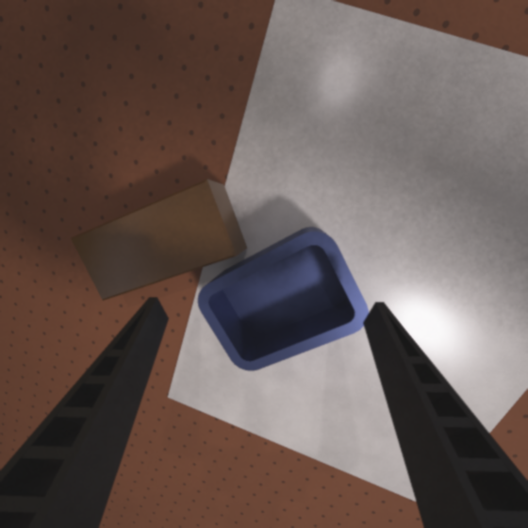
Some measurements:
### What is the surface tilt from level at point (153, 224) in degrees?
0°

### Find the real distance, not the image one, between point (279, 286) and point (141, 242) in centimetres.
9 centimeters

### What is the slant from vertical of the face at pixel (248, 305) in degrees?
90°

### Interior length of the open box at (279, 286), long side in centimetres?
8 centimeters

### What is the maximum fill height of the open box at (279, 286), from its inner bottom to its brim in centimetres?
3 centimeters

